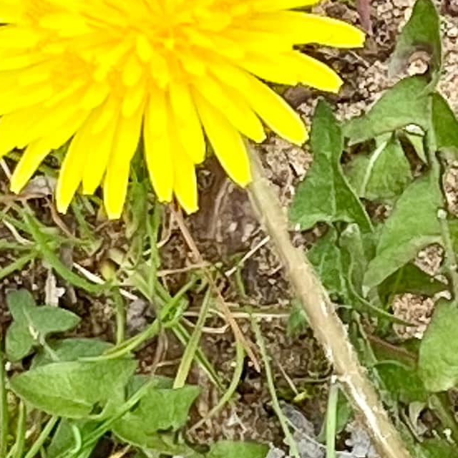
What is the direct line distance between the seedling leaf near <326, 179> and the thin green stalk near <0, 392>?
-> 0.05 metres
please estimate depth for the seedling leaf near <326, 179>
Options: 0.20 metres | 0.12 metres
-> 0.20 metres
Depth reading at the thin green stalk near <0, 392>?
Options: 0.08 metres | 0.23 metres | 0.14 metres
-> 0.23 metres
